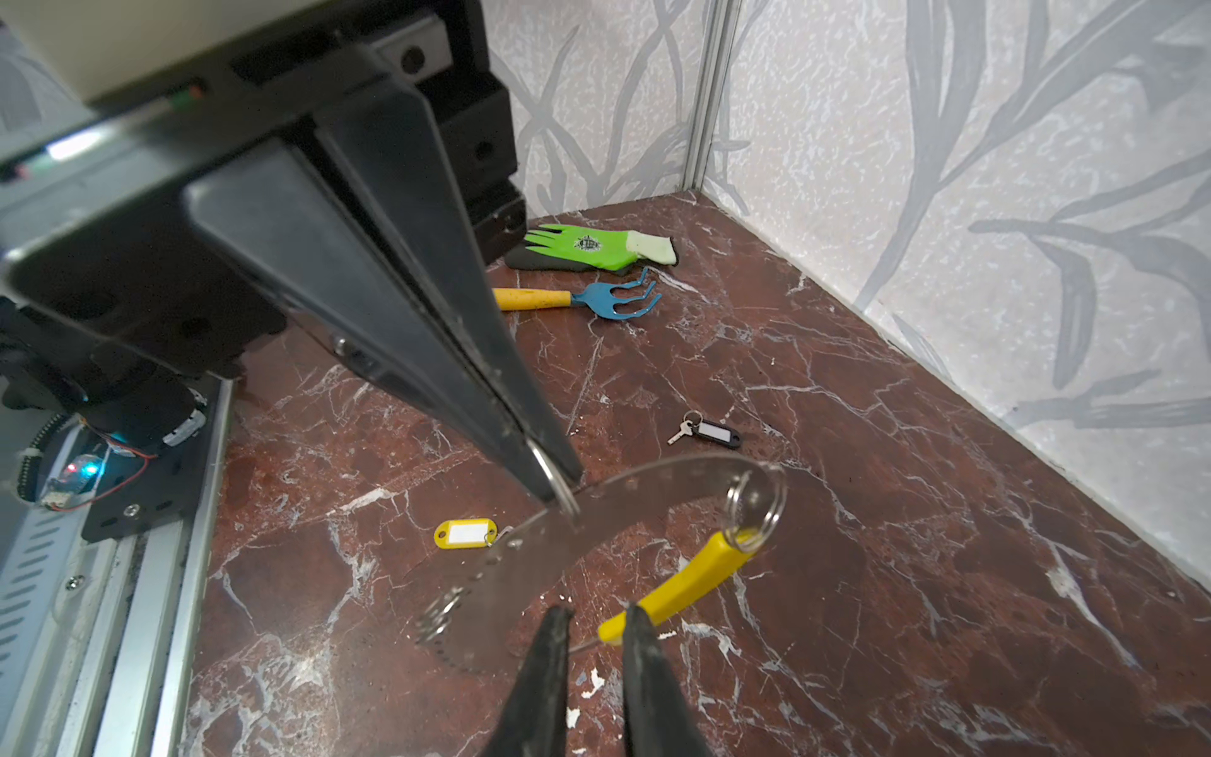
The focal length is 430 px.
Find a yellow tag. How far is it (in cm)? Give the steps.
Position in the image: (460, 534)
Edges: (434, 535), (496, 532)
Size in pixels = sqrt((496 - 434)**2 + (535 - 532)**2) = 62 px
True size ~ 5.0 cm
Depth = focal length * true size / size in pixels = 430 * 5.0 / 62 = 34.7 cm
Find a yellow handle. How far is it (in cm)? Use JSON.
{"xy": [721, 558], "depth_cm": 13.7}
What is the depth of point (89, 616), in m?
0.293
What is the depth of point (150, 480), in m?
0.355
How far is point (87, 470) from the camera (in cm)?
35.8
